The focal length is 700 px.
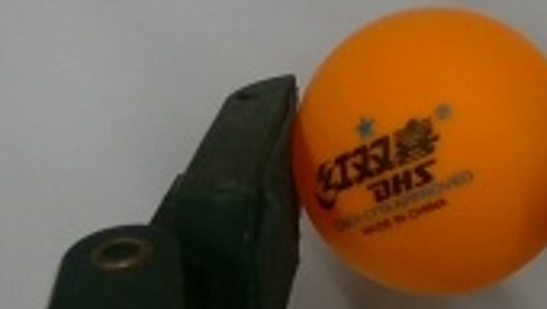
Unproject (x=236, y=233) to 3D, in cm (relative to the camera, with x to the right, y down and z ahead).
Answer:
(-0.3, 0.7, 6.9)

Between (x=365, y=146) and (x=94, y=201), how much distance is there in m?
0.079

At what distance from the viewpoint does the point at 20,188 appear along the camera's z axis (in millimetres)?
138

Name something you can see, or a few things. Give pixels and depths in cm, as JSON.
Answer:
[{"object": "orange ball", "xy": [435, 146], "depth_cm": 6.7}]

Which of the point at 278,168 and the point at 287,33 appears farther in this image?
the point at 287,33

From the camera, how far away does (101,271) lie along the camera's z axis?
0.221ft

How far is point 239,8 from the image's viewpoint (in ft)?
0.477

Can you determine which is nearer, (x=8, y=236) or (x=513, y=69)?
(x=513, y=69)

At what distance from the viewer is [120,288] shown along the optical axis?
0.212ft

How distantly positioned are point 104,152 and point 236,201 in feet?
0.251

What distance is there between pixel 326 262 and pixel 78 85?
6.0 cm

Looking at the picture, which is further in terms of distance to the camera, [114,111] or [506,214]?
[114,111]

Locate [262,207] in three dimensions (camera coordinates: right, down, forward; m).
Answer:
(-0.001, 0.005, 0.070)

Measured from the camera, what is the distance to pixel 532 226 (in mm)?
72

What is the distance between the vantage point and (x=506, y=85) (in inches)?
2.69

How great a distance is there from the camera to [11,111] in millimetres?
143

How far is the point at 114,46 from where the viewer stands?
145 millimetres

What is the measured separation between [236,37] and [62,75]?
0.035 meters
